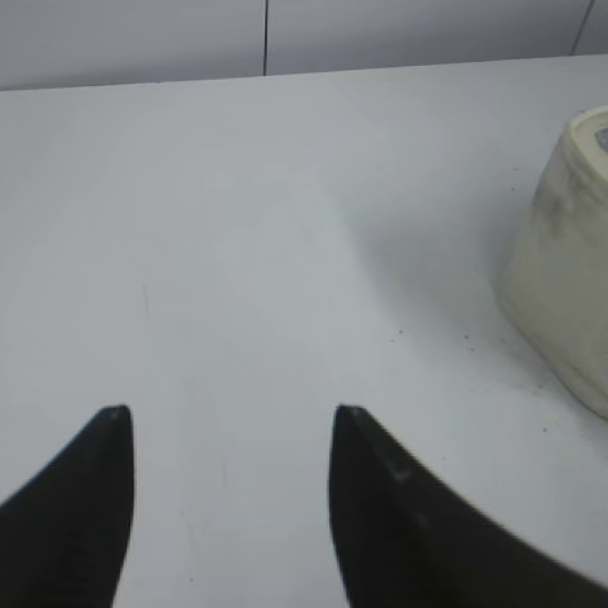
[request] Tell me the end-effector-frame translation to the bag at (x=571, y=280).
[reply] Right by 20.9 cm, down by 5.8 cm, forward by 25.6 cm.
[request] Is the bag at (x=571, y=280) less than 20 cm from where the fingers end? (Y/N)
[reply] N.
